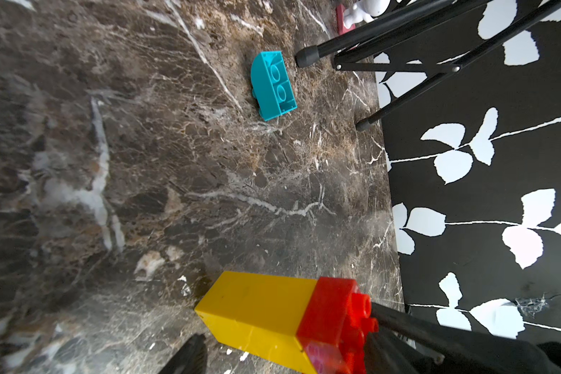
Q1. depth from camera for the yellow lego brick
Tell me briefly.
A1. 127mm, roughly.

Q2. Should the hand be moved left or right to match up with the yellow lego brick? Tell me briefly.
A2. For the yellow lego brick, it's left.

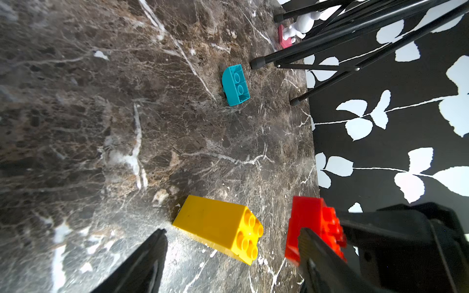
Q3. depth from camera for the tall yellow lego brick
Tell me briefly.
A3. 133mm, roughly.

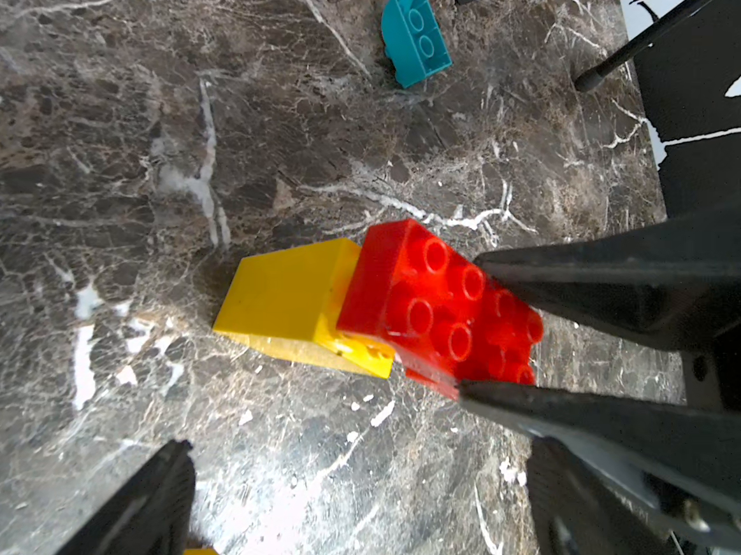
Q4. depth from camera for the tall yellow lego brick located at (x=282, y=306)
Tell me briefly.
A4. 143mm, roughly.

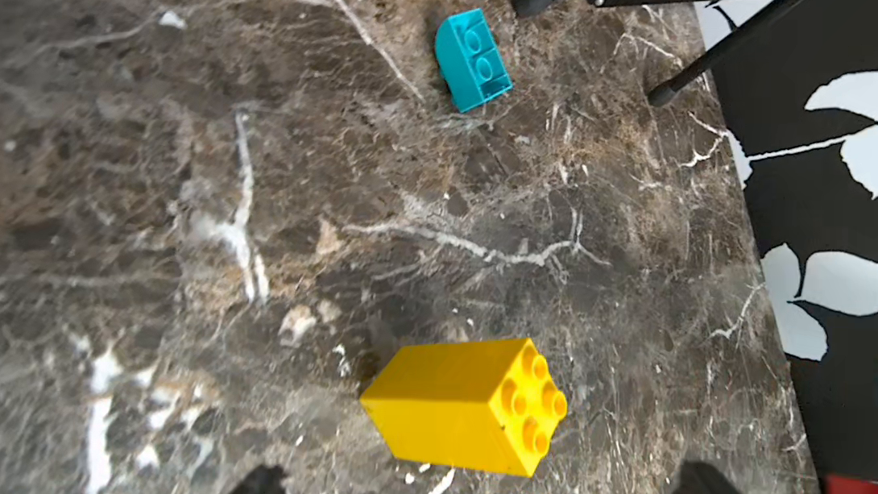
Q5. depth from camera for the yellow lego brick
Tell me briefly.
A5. 187mm, roughly.

